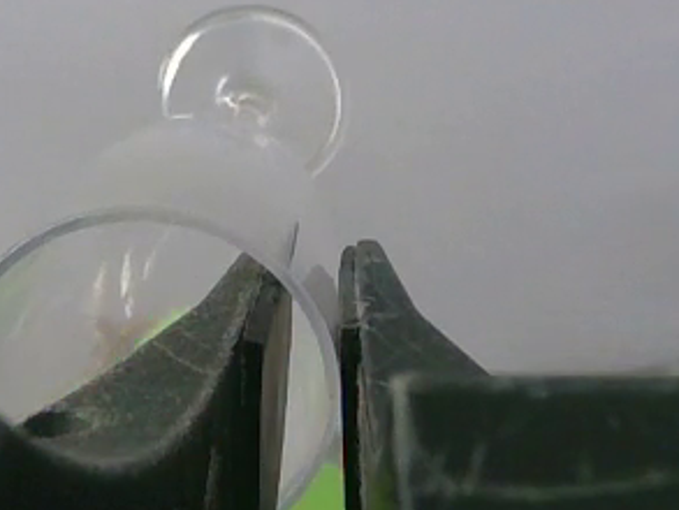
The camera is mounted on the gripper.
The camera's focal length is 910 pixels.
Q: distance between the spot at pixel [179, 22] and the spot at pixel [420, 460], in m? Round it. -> About 0.59 m
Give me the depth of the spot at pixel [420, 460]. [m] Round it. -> About 0.04 m
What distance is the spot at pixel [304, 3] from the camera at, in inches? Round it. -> About 22 in
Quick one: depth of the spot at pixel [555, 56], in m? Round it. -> About 0.57 m
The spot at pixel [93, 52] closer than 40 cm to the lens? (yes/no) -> No
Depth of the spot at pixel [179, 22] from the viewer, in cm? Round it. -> About 59 cm
